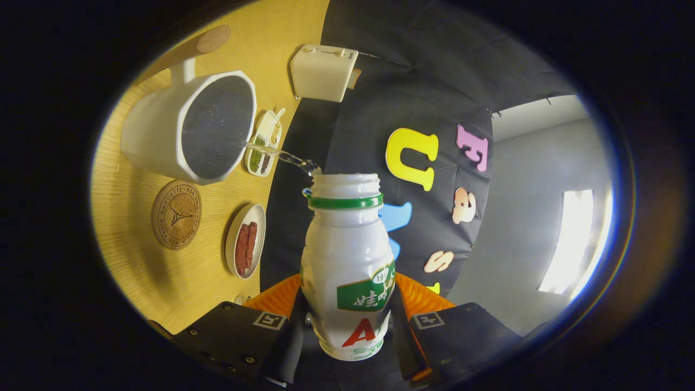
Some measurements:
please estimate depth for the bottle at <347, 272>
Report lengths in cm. 8.4
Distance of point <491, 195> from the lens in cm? 114.3
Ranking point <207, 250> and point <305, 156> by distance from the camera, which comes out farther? point <305, 156>
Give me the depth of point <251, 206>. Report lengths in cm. 34.3
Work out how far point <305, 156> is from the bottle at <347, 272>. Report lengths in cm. 75.9
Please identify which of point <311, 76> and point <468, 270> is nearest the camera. point <311, 76>
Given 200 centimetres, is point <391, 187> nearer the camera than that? yep
